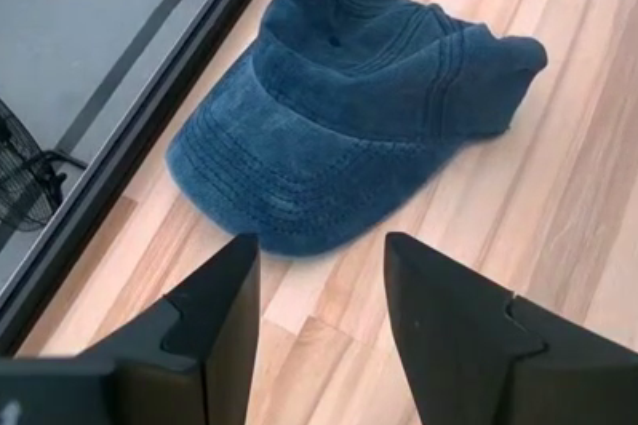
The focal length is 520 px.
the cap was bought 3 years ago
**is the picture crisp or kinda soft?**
a bit soft and blurry

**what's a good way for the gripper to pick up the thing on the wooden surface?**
pinch a fold of the soft fabric or the edge of the brim and lift gently.

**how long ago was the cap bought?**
3 years ago

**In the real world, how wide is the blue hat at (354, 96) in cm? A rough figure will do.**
13 cm

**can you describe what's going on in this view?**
a blue fabric cap is lying on a light wood-plank surface, with two dark gripper fingers open in front of it. on the left there's a black edge, and past it a grey area with what looks like a black fan.

